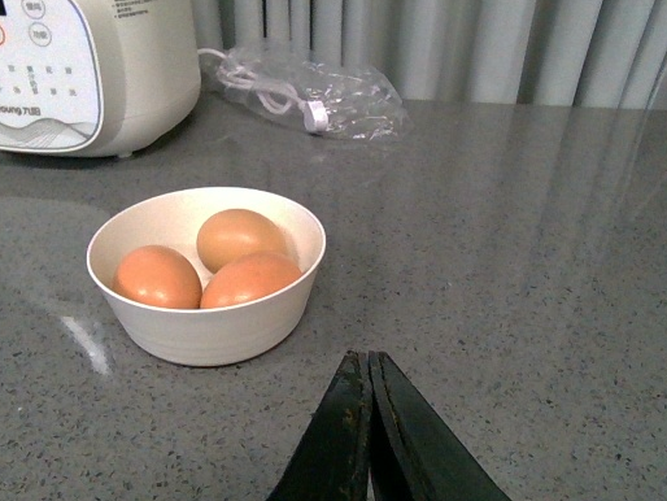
Which would the camera see as farther away: the spot at (474, 42) or the spot at (251, 214)? spot at (474, 42)
Would you say the spot at (165, 121) sits under 0.24 meters away from the camera? True or false? False
In the actual world, the spot at (251, 214) is how far from the spot at (191, 123)? Use metres. Digits only. 0.306
Can you tell how far the spot at (658, 268) is from the camera? Use metres. Digits only. 0.346
